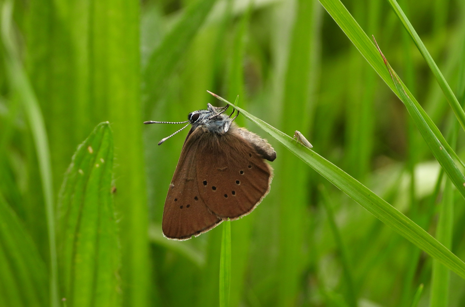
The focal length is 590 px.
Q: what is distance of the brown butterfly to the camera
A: ~0.090m
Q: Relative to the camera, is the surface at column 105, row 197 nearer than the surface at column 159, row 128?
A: yes
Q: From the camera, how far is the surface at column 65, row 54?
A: ~0.102m
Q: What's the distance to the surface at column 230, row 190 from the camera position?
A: ~0.088m
